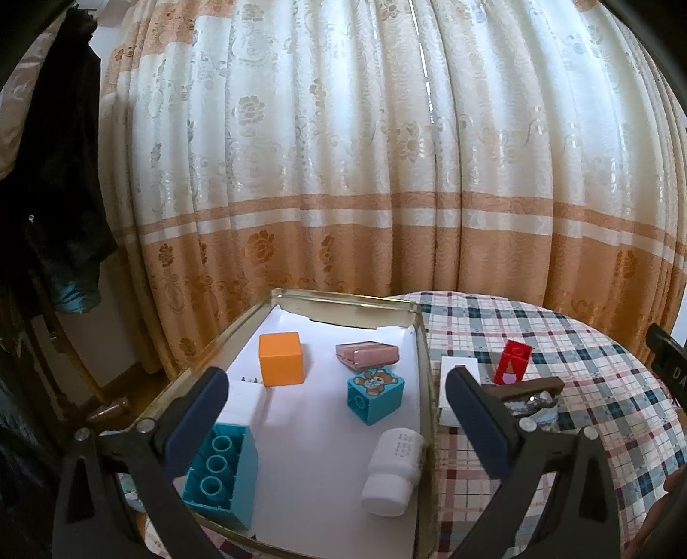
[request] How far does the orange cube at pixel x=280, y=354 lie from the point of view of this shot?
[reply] about 23.1cm
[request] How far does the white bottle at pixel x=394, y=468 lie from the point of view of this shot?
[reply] about 12.8cm
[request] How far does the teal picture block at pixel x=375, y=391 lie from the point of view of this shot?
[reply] about 19.8cm
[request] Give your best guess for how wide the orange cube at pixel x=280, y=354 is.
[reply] about 3.9cm
